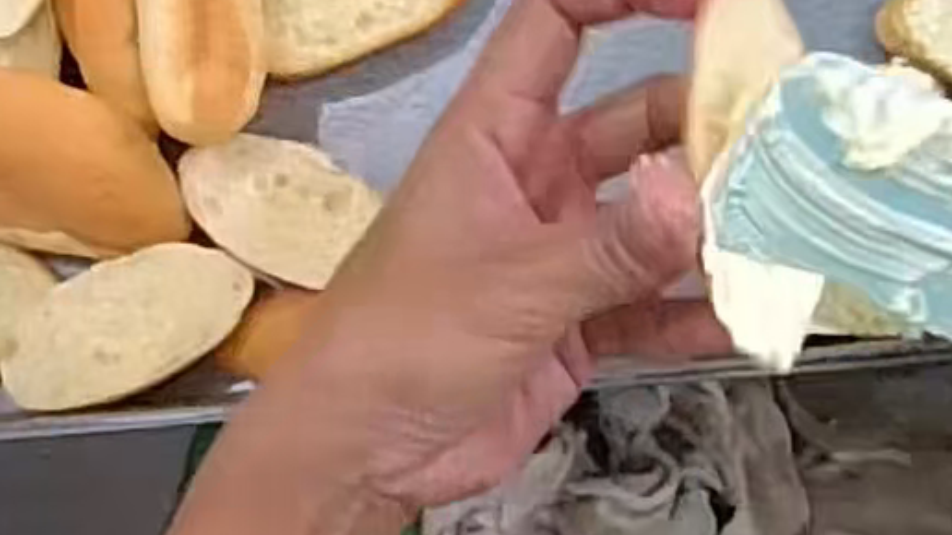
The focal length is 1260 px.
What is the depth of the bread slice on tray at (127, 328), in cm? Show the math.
Edge pixels: (2, 387), (248, 271)
Real size ≈ 9.0 cm
Size in pixels = √((248 − 2)² + (387 − 271)²) = 272 px
Distance = focal length × real size ÷ size in pixels = 1260 × 9.0 ÷ 272 = 41.7 cm
